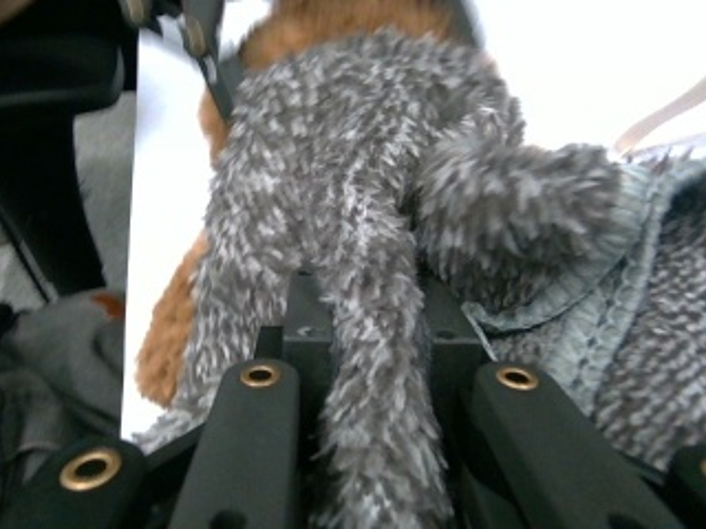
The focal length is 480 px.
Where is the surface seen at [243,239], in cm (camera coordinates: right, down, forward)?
(-2.4, -0.6, 10.4)

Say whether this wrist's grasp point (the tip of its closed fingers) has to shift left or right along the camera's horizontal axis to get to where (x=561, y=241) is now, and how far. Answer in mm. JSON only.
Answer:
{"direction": "right", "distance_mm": 38}

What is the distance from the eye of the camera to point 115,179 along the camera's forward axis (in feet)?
4.24

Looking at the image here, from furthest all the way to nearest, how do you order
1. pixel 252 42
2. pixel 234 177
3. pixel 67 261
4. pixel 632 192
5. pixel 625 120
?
pixel 67 261 → pixel 625 120 → pixel 252 42 → pixel 234 177 → pixel 632 192

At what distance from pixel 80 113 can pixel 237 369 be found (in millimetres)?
354

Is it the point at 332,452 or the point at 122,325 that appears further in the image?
the point at 122,325

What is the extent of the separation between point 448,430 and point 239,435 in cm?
3.7

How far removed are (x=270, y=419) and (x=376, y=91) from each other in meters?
0.09

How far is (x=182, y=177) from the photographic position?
1.032 feet

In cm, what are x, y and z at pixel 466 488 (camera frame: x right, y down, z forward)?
(1.6, 3.2, 6.9)

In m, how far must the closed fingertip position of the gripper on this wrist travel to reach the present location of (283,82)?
0.07

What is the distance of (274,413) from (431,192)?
0.176 ft

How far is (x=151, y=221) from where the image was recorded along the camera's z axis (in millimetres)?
294

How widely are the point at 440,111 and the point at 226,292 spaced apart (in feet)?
0.21

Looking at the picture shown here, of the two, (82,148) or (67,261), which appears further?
(82,148)

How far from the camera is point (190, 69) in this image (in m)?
0.39

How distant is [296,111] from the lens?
0.12 m

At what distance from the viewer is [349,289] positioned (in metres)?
0.08

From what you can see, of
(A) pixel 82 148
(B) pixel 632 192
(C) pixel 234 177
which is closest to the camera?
(B) pixel 632 192

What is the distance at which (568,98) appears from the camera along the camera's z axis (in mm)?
342

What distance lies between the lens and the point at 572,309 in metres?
0.10

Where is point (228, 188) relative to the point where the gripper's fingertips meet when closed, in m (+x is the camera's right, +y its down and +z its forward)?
(-0.030, -0.025, 0.003)

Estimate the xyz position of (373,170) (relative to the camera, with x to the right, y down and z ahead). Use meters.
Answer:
(0.004, -0.019, 0.096)

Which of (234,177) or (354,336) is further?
(234,177)

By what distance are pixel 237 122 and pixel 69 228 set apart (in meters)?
0.39

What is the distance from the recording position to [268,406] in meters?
0.06

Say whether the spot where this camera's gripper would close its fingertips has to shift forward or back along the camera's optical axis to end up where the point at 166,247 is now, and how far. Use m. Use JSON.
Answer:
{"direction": "forward", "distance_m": 0.168}
